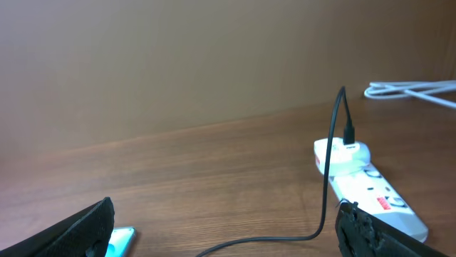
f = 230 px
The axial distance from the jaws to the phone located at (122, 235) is 6.5 in.
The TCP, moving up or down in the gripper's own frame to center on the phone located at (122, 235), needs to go 8.2 in down.
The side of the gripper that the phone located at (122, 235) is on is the left.
